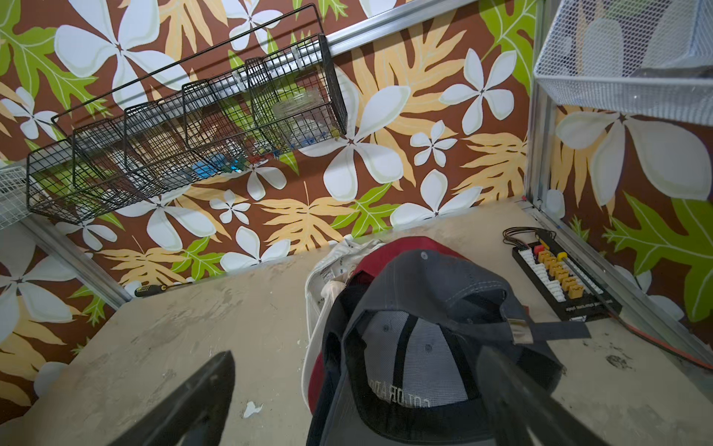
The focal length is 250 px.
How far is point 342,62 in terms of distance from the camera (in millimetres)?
462

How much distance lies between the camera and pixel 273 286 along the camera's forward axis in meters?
0.593

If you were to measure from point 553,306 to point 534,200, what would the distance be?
1.007 feet

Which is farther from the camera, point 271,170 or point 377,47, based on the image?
point 271,170

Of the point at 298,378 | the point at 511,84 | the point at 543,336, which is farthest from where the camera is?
the point at 511,84

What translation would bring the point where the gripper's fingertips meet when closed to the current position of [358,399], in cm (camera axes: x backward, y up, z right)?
(-13.8, -10.3, 0.3)

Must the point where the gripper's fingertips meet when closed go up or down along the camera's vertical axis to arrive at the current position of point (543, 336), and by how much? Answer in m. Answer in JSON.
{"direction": "down", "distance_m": 0.044}

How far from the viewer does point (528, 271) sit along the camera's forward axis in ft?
1.352

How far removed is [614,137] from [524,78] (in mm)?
186

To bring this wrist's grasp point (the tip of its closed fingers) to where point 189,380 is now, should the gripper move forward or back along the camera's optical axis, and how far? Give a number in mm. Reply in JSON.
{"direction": "back", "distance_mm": 19}

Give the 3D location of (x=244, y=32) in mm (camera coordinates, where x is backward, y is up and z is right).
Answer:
(-413, 293, -183)

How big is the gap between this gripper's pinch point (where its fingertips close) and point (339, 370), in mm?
153

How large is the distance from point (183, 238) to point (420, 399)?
682mm

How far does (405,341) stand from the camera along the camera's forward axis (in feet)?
1.062

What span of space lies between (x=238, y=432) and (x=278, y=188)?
1.414ft

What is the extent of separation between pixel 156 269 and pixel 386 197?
699 mm

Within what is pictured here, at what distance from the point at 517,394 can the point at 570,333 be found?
21.6cm

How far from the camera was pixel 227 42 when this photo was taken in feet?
1.382

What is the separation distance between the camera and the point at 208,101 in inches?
18.37

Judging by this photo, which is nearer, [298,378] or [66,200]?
[298,378]

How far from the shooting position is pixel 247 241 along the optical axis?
0.683 metres

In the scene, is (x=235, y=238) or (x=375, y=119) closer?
(x=375, y=119)

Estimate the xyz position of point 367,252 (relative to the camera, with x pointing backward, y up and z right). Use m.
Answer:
(-0.510, -0.056, 0.025)

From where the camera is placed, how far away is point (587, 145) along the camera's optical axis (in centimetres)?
42.8

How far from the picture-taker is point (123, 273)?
2.439 ft

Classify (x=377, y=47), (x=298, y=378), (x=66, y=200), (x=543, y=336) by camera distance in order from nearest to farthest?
(x=543, y=336) < (x=298, y=378) < (x=377, y=47) < (x=66, y=200)

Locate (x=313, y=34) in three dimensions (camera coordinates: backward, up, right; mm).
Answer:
(-437, 306, -73)
